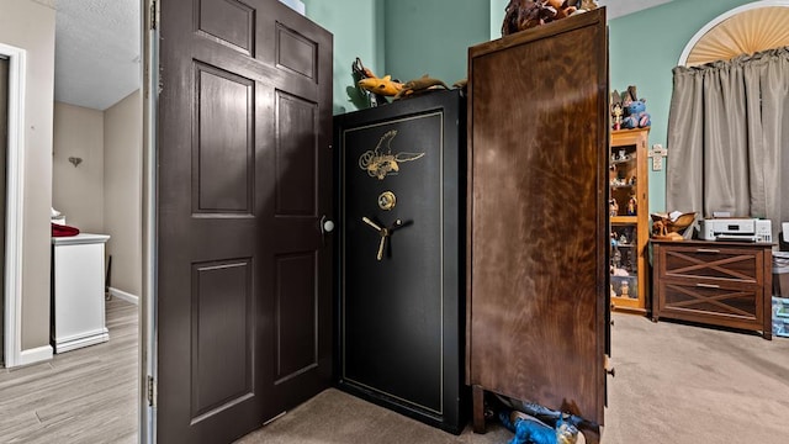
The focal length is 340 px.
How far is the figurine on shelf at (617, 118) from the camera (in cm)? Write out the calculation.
Edges: (618, 103), (615, 130)
Physical size ~ 28.7 cm
Size in pixels = sqrt((618 - 615)**2 + (130 - 103)**2) = 27 px
Depth = focal length * physical size / size in pixels = 340 * 28.7 / 27 = 361.4 cm
